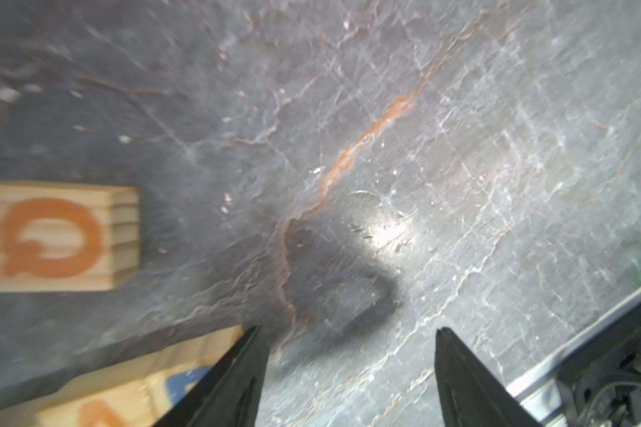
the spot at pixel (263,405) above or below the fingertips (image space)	below
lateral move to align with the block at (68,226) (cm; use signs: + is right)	-8
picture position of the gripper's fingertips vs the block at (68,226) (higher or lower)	lower
